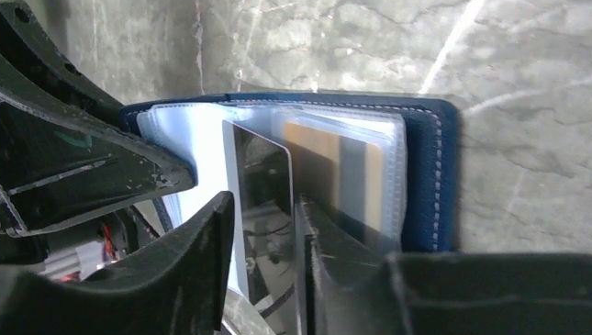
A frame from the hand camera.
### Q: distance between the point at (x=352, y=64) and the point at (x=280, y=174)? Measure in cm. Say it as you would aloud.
five centimetres

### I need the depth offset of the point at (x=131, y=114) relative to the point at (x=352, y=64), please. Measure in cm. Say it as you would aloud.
six centimetres

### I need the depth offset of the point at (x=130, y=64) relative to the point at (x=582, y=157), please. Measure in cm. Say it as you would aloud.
nineteen centimetres

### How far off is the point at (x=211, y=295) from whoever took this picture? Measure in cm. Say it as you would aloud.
eleven centimetres

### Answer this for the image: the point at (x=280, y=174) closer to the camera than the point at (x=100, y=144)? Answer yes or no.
yes

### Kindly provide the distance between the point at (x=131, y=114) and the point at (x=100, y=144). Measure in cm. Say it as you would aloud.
two centimetres

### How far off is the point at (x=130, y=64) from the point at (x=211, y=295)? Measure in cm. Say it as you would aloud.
twenty-two centimetres

